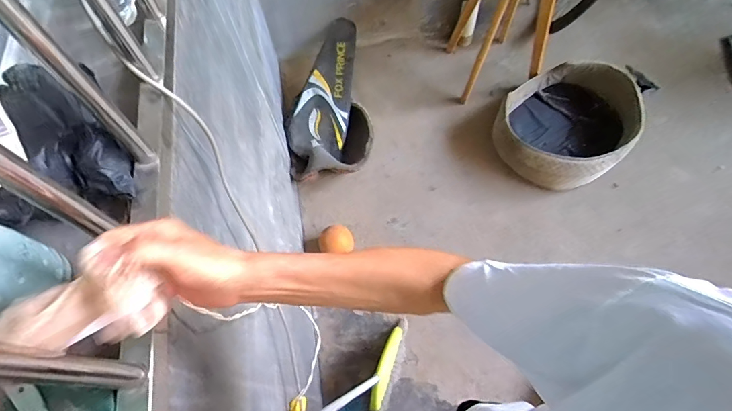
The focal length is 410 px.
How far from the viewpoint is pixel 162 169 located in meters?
0.478

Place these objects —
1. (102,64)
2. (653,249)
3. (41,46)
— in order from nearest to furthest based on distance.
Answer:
(41,46) < (102,64) < (653,249)

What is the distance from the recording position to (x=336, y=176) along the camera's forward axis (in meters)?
1.607

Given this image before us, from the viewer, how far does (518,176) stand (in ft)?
4.826

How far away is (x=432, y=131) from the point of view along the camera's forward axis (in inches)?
64.93

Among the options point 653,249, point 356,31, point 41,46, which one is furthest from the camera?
point 356,31

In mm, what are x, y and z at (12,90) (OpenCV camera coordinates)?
(-357, -116, 412)

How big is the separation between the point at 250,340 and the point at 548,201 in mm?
1161

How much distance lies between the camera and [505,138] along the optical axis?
149.3 centimetres

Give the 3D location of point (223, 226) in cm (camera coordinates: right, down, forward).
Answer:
(-23.0, 3.4, 66.3)

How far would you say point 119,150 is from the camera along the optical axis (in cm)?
45.8

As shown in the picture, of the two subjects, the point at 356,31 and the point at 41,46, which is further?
the point at 356,31

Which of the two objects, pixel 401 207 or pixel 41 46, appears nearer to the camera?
pixel 41 46

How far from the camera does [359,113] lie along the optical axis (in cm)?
162.5

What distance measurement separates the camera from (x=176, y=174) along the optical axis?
51.1cm

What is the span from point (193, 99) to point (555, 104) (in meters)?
1.291

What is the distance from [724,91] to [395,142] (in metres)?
1.118

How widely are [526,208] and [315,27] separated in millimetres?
1135

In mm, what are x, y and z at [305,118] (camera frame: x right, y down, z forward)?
(-239, -344, 1618)

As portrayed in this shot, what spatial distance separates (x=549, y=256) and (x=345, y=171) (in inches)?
30.47

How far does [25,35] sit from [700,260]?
1.760 m

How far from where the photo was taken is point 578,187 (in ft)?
4.644

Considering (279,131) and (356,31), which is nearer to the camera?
(279,131)
